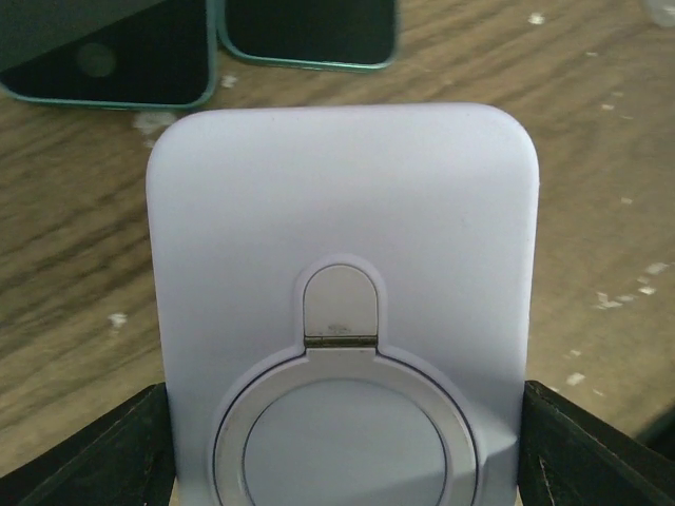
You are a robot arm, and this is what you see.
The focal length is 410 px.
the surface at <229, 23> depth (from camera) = 150 millimeters
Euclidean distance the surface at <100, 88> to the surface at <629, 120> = 244 millimeters
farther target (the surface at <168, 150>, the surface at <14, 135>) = The surface at <14, 135>
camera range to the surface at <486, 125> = 74 millimeters
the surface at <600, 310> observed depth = 217 millimeters
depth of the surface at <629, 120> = 213 millimeters
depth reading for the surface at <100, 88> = 141 millimeters
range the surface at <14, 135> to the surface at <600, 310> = 271 millimeters
